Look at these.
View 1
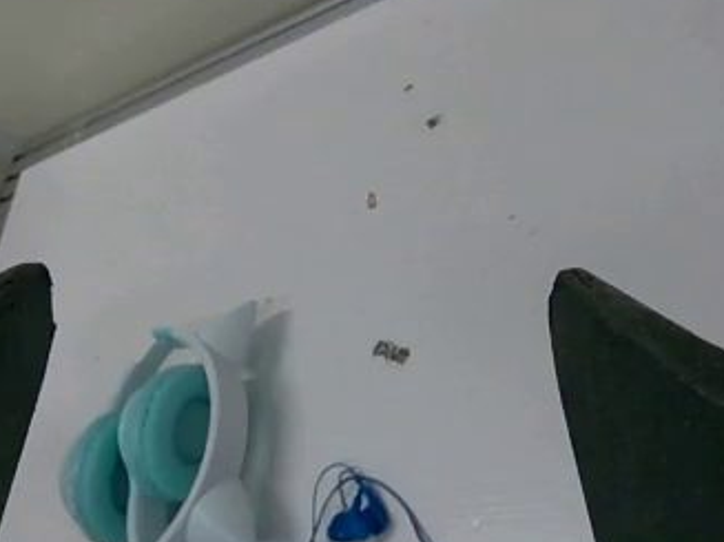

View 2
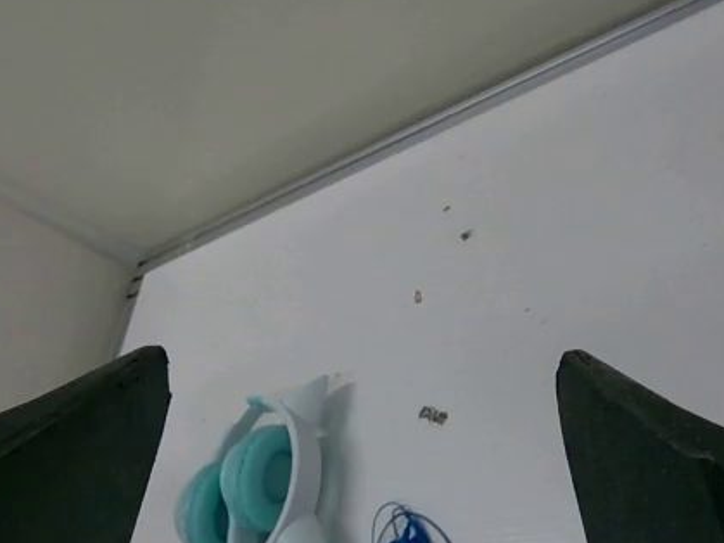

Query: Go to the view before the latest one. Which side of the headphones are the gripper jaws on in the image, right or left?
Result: right
